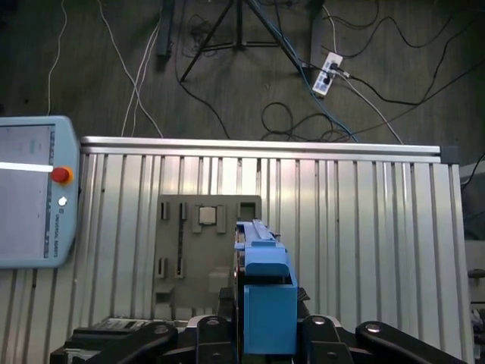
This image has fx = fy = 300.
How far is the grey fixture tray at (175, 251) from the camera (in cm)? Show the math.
Actual size ~ 21.8 cm
Edge pixels: (205, 309), (208, 195)
Size in pixels = sqrt((208 - 205)**2 + (309 - 195)**2) = 114 px
Depth = focal length * actual size / size in pixels = 300 * 21.8 / 114 = 57.4 cm
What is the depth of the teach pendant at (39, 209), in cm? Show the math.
Actual size ~ 29.6 cm
Edge pixels: (39, 116), (39, 267)
Size in pixels = 267 - 116 = 151 px
Depth = focal length * actual size / size in pixels = 300 * 29.6 / 151 = 58.8 cm
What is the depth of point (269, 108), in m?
1.517
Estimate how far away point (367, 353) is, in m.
0.106
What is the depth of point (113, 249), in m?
0.596
